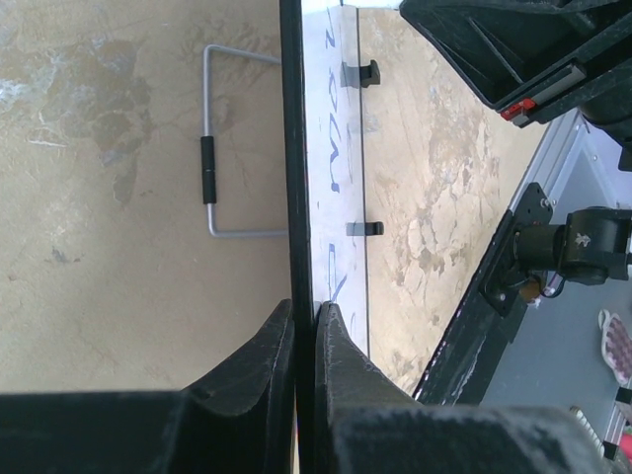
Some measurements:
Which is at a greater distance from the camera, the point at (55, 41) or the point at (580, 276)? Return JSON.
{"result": "point at (580, 276)"}
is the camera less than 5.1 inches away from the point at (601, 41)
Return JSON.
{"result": false}
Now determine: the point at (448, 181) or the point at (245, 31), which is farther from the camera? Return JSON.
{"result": "point at (448, 181)"}
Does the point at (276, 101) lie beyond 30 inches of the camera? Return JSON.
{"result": false}
